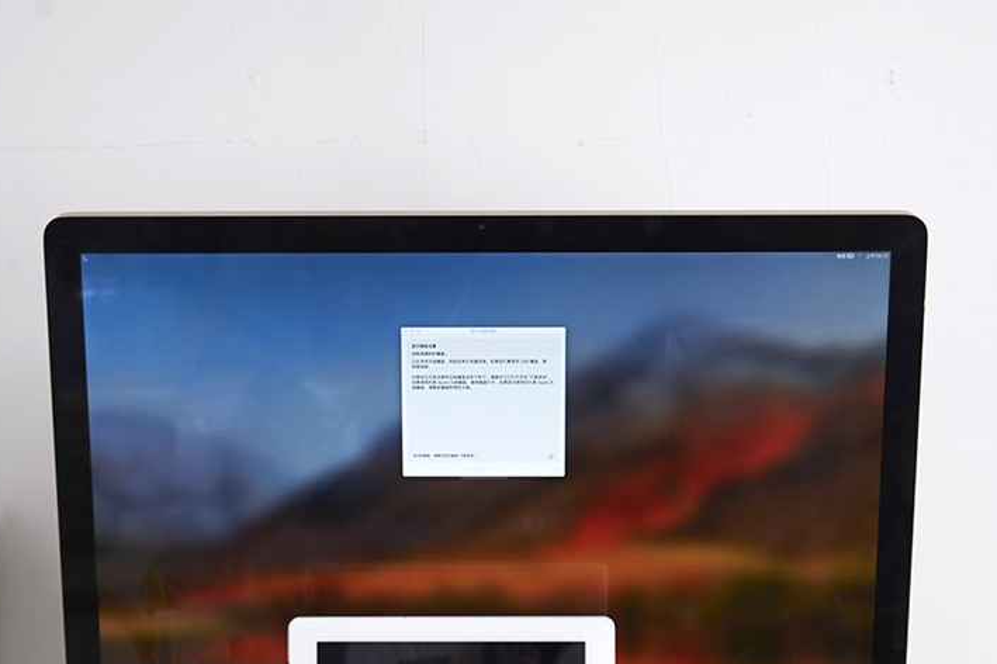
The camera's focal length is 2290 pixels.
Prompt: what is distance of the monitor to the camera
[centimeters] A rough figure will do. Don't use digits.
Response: one hundred sixty-six centimetres

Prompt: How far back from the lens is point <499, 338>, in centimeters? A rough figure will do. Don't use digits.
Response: one hundred sixty-four centimetres

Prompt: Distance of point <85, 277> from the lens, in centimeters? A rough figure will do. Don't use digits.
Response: one hundred sixty-three centimetres

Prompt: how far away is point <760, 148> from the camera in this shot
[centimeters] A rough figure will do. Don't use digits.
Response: one hundred eighty centimetres

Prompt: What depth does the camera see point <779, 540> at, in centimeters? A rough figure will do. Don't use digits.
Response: one hundred sixty-seven centimetres

